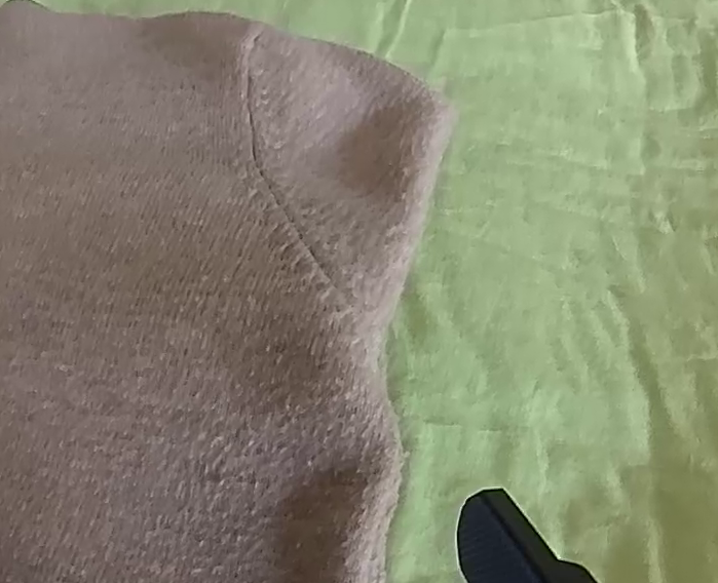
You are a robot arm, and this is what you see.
Looking through the camera, the spot at pixel (605, 236) is about 29 cm away.
The vector from the green sheet at (675, 308) to the spot at pixel (498, 509) has a length of 20 cm.
Between the spot at pixel (660, 248) and the spot at pixel (604, 513), the one that lies farther from the camera is the spot at pixel (660, 248).
